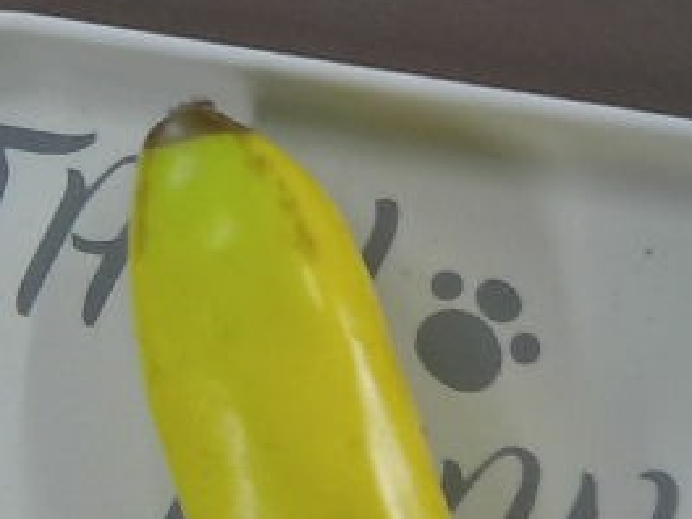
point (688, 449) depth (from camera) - 21 cm.
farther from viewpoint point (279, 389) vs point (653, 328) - Point (653, 328).
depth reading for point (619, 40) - 21 cm.
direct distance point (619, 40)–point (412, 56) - 4 cm.
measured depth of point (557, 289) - 21 cm.
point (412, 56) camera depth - 21 cm.
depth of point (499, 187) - 21 cm.
